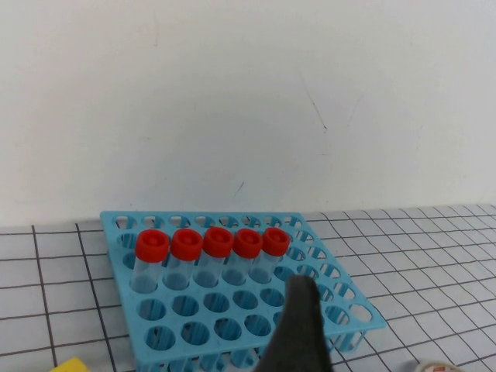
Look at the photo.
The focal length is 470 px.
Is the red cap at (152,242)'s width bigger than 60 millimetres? Nope
